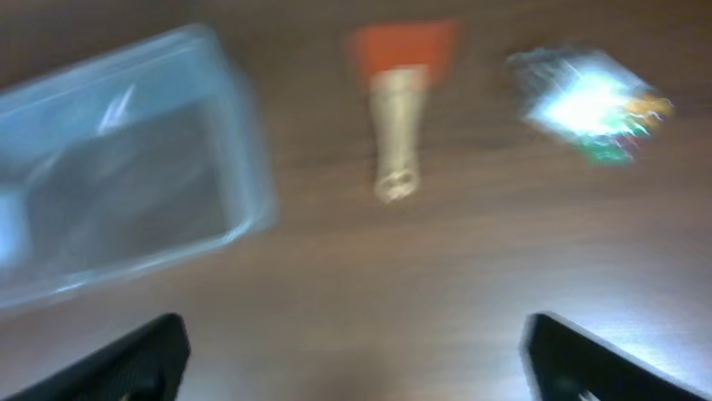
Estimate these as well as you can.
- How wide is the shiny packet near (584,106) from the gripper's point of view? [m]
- 0.096 metres
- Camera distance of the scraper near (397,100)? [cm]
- 36.9 centimetres
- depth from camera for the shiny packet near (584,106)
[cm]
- 32.7 centimetres
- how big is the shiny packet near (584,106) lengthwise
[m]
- 0.144 metres
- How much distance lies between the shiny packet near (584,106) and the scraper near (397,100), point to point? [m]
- 0.172 metres
